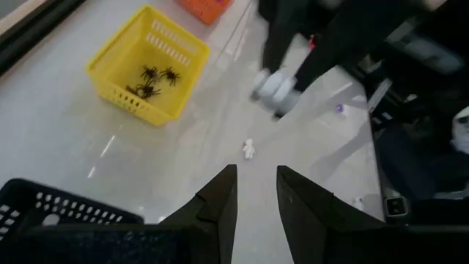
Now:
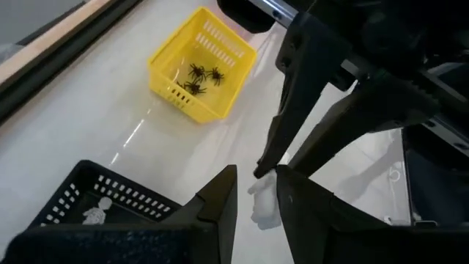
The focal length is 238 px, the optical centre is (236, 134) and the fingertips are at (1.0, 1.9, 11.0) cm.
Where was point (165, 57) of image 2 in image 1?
[111, 61]
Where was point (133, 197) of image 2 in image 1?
[81, 211]
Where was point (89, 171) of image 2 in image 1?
[22, 191]
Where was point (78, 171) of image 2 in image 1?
[6, 192]
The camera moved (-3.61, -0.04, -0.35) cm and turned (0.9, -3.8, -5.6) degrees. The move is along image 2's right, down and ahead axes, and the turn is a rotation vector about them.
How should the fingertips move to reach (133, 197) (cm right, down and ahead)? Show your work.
Same point in image 1: (81, 211)
Lens distortion: small
With the camera's turn undone = (81, 211) rotated by (-0.9, 3.8, 5.6) degrees = (95, 198)
Parallax in x = 95 - 133 = -38 px
Pixels from centre = 95 - 236 = -141 px
Depth = (focal length * move right - pixels from centre * move ahead) / parallax = (238 * (-3.61) - (-141) * (-0.35)) / (-38) = (-859.18 - 49.35) / (-38) = -908.53 / (-38) = 23.9 cm
Right of the camera = (x - centre x) * depth / focal length = (133 - 236) * 23.9 / 238 = -10.3 cm
Down from the camera = (y - centre y) * depth / focal length = (197 - 134) * 23.9 / 238 = 6.3 cm
Offset = (right, down, depth) - fingertips = (-10.3, 6.3, 23.9) - (1.0, 1.9, 11.0) = (-11.3, 4.4, 12.9) cm
If I closed now, would that point be between the fingertips? no
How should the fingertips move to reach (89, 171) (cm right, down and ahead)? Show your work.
Same point in image 1: (22, 191)
Lens distortion: small
With the camera's turn undone = (22, 191) rotated by (-0.9, 3.8, 5.6) degrees = (44, 172)
Parallax in x = 44 - 89 = -45 px
Pixels from centre = 44 - 236 = -192 px
Depth = (focal length * move right - pixels from centre * move ahead) / parallax = (238 * (-3.61) - (-192) * (-0.35)) / (-45) = (-859.18 - 67.2) / (-45) = -926.38 / (-45) = 20.6 cm
Right of the camera ≈ -12.9 cm
Down from the camera ≈ 3.3 cm
Offset = (right, down, depth) - fingertips = (-12.9, 3.3, 20.6) - (1.0, 1.9, 11.0) = (-13.9, 1.4, 9.6) cm
If I closed now, would that point be between the fingertips? no
